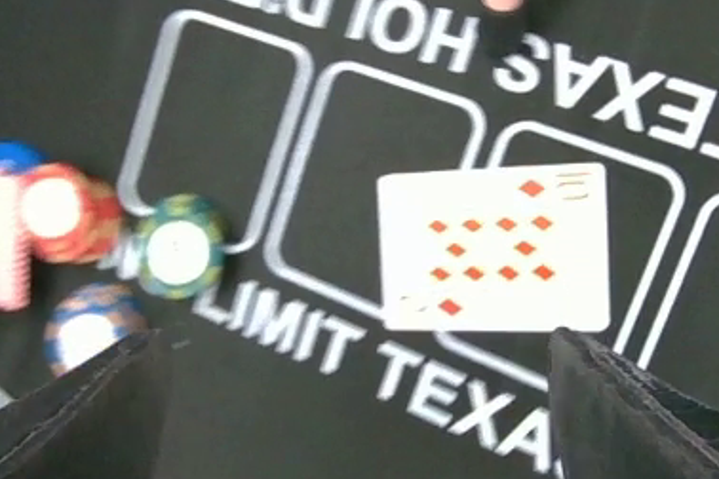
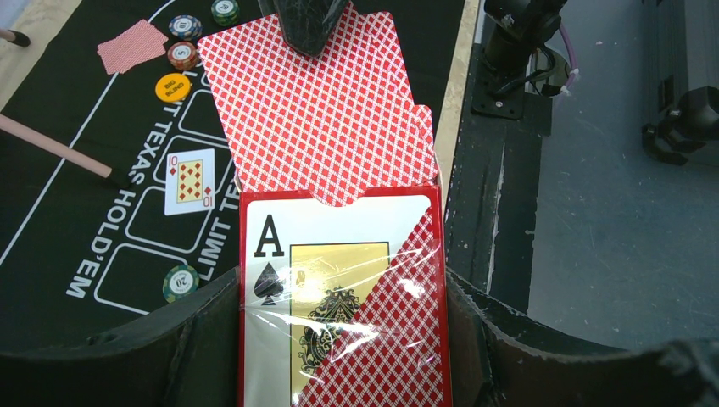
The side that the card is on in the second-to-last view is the right.
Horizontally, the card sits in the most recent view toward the left.
